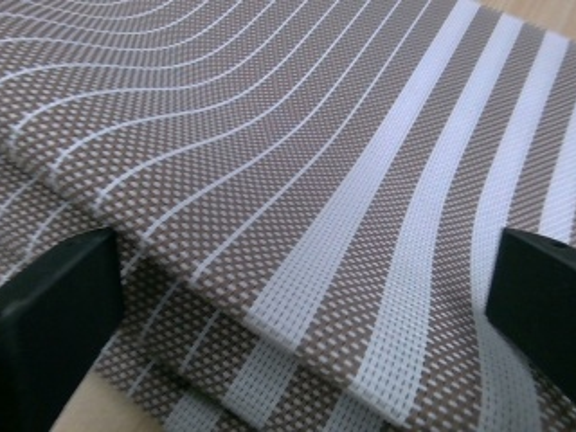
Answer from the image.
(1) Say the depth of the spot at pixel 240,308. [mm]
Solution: 73
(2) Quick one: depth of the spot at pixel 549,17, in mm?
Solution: 214
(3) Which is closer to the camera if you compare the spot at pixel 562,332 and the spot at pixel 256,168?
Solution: spot at pixel 562,332
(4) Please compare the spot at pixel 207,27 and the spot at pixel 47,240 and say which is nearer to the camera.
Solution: spot at pixel 47,240
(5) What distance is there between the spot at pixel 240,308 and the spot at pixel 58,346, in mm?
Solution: 31
